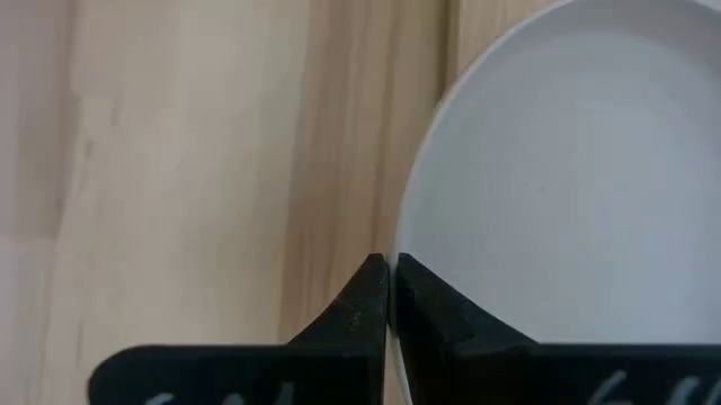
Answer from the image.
The camera is separated from point (210,32) by 193 mm.
By my estimate, point (376,41) is 212 mm from the camera.
Given point (655,334) and point (348,114), the farther one from the lens is point (348,114).
Taking depth into account, point (436,160) and point (376,41) are 124 mm apart.
Taking depth into account, point (660,243) and point (348,114) are 158 mm apart.
Seen from the camera, point (86,362) lies further off than point (436,160) by about 59 mm.
Point (660,243) appears at a camera distance of 149 mm.
